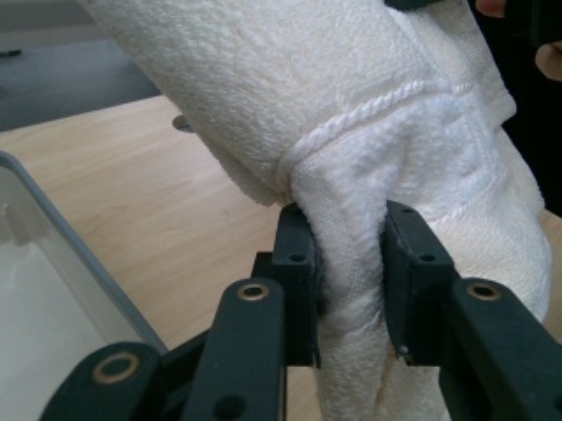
Find the depth of the spot at pixel [120, 314].
Options: 345 millimetres | 209 millimetres
209 millimetres
Depth check: which is nearer the camera, the spot at pixel [102, 160] or the spot at pixel [146, 242]?
Options: the spot at pixel [146, 242] | the spot at pixel [102, 160]
the spot at pixel [146, 242]
Which is farther from the spot the photo was taken from, the spot at pixel [74, 62] or the spot at pixel [11, 334]?
Options: the spot at pixel [74, 62] | the spot at pixel [11, 334]
the spot at pixel [74, 62]
